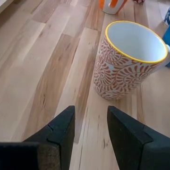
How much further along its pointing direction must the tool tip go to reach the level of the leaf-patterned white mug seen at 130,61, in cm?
8.3 cm
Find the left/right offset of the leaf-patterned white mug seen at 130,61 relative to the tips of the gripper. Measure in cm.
Right 5.0 cm
